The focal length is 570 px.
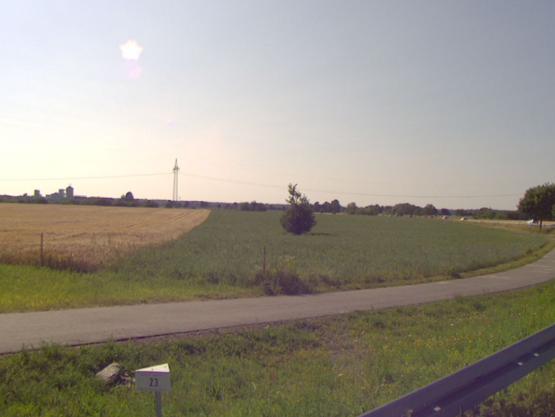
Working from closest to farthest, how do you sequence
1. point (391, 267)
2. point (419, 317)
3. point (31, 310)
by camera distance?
point (31, 310) < point (419, 317) < point (391, 267)

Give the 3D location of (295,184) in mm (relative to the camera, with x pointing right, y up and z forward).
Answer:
(2270, 3064, 76794)

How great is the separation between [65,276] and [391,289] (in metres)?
10.6

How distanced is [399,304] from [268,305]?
10.5 feet

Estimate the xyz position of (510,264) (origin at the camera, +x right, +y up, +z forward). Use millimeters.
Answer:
(14161, -3289, 36181)

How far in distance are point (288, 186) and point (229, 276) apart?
60.4 meters

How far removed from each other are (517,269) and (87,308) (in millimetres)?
27841

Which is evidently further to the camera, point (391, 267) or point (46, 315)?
point (391, 267)

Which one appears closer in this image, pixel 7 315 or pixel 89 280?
pixel 7 315

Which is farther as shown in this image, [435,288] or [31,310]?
[435,288]

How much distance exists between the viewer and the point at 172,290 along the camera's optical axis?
14.6m

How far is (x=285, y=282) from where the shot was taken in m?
17.0

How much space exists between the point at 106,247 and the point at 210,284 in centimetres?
952

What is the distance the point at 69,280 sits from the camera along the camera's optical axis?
16.4 m

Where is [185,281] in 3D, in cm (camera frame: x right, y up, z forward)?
(-271, -208, 1674)

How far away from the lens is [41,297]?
39.9 ft

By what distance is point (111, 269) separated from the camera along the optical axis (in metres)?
18.7

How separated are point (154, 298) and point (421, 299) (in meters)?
7.61

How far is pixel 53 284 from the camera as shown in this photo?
49.0ft

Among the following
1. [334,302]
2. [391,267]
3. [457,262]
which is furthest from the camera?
[457,262]

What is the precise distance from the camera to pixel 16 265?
58.4 feet

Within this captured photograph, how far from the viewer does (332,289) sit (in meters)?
17.9

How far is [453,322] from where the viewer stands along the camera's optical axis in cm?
1304
